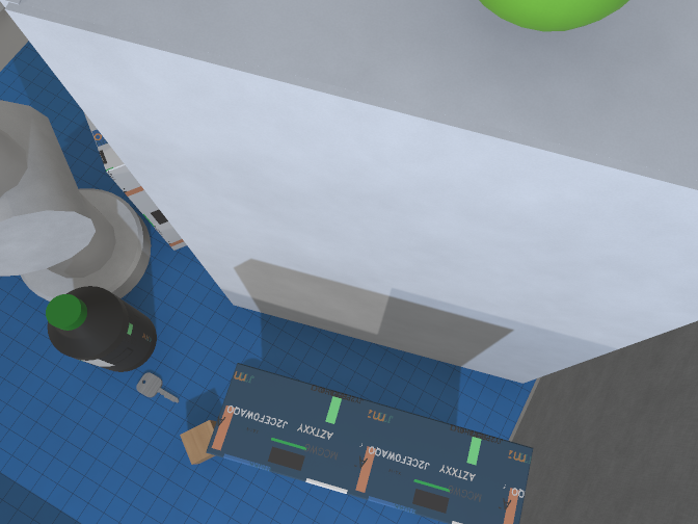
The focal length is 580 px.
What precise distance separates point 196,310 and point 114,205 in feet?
0.496

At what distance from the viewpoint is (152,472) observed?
2.051 feet

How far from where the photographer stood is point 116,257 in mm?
660

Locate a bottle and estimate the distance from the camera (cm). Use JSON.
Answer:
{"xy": [100, 329], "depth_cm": 54.9}

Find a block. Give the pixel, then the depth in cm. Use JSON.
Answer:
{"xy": [198, 442], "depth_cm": 60.4}

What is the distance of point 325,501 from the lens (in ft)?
2.024

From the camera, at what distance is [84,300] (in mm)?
546

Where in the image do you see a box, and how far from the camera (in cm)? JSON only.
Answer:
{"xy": [370, 450], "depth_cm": 36.7}

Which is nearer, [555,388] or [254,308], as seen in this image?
[254,308]

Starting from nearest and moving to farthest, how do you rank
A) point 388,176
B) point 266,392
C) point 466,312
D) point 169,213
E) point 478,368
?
point 388,176 → point 266,392 → point 169,213 → point 466,312 → point 478,368

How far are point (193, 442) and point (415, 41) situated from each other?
1.640 feet

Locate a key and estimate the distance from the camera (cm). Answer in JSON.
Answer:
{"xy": [154, 387], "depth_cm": 64.8}

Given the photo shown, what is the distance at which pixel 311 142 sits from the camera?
0.842 feet

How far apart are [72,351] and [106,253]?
133 millimetres

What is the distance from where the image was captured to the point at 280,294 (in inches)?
22.08

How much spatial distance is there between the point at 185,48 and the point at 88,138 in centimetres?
58.8

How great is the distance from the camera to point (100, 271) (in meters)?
0.655

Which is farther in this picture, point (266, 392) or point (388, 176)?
point (266, 392)

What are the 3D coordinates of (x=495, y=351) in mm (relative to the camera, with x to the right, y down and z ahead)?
(138, 84, 542)

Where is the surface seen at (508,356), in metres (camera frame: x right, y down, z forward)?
(0.151, 0.089, 0.544)

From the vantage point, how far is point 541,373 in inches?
22.78
